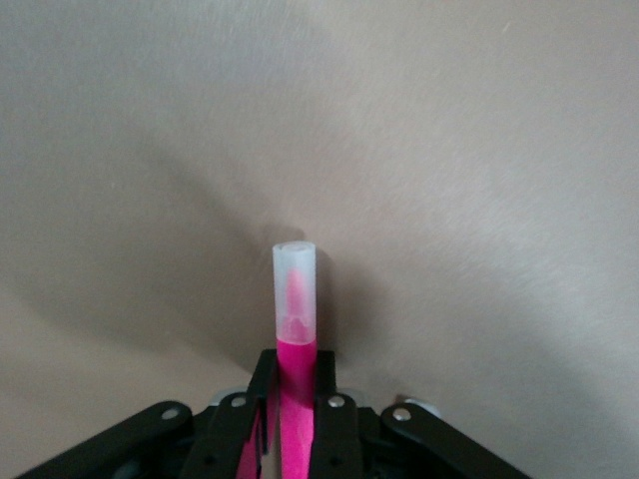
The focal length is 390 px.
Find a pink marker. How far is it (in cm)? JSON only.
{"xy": [294, 258], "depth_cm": 13.4}
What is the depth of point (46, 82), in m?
0.141
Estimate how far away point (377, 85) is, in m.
0.137
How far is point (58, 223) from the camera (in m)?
0.154
